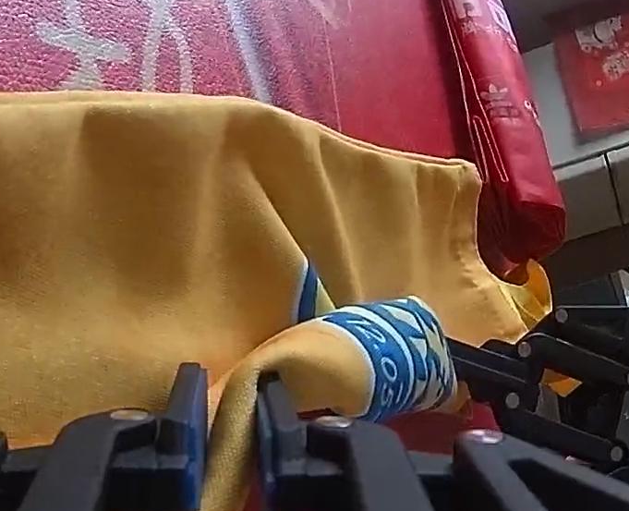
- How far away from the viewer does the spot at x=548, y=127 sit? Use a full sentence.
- In this image, the depth of the spot at x=548, y=127 is roughly 2030 millimetres.
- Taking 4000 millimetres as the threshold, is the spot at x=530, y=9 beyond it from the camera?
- no
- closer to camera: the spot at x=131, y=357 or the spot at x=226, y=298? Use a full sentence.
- Out of the spot at x=131, y=357 and the spot at x=226, y=298, closest to the camera is the spot at x=131, y=357.
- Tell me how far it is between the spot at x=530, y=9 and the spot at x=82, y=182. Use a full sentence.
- A string stretched from the spot at x=530, y=9 to the spot at x=82, y=182 would measure 2277 millimetres.
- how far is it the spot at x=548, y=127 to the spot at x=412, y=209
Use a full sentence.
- Going straight from the spot at x=548, y=127 to the spot at x=412, y=209 covers 1881 millimetres.
